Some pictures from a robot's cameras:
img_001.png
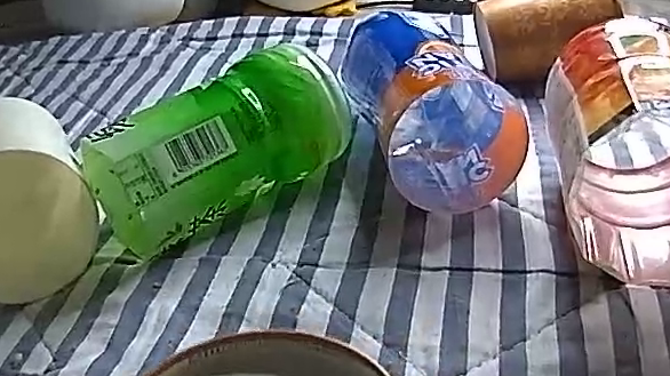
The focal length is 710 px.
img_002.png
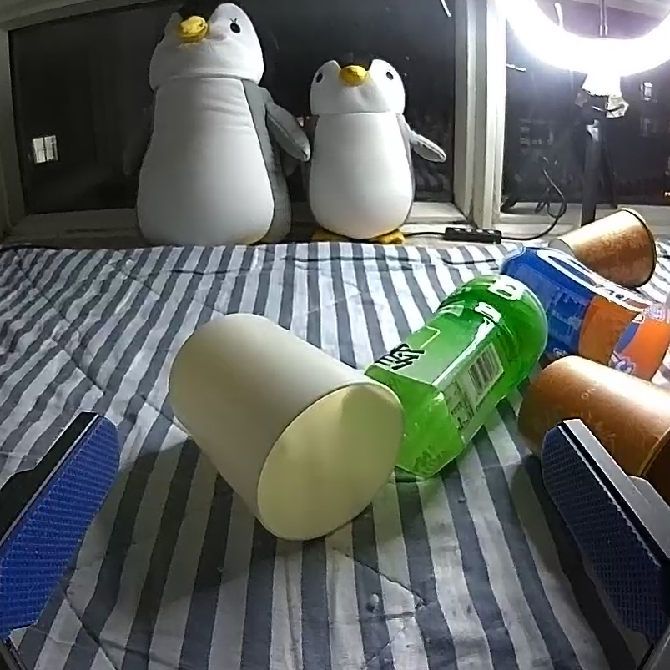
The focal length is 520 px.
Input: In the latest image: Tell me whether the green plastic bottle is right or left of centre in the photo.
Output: right
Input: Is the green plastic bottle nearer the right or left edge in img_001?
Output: left
